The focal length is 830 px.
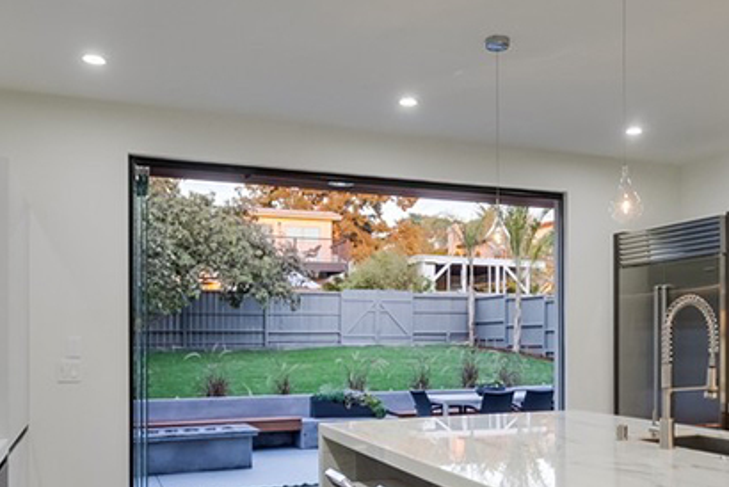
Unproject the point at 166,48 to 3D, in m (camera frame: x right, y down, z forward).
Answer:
(-0.87, -0.85, 4.04)

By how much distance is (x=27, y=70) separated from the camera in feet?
14.5

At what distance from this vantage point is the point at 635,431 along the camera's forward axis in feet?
10.3

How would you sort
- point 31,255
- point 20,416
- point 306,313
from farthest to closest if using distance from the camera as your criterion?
point 306,313 → point 31,255 → point 20,416

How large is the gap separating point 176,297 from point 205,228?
0.47 meters

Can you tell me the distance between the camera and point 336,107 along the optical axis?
4.88m

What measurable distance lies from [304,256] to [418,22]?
2205mm

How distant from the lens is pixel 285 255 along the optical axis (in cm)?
546

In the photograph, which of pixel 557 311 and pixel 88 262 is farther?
pixel 557 311

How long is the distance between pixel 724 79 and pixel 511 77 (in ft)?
3.62

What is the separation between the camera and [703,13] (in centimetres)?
343

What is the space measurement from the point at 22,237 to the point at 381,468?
2.07 metres

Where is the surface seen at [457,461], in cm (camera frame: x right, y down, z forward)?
(29, 67, 247)

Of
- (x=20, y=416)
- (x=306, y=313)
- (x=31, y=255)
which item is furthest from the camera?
(x=306, y=313)

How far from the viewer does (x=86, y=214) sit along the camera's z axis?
15.7ft

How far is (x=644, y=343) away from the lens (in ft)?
18.0

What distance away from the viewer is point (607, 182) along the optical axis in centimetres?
595

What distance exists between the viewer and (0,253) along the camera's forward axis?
3572mm

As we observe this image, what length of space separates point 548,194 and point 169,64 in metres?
2.76

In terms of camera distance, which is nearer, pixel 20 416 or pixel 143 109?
pixel 20 416

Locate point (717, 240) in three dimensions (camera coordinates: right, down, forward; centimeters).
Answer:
(220, -2, 501)

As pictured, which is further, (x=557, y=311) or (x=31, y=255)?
(x=557, y=311)

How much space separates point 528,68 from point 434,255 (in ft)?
6.40
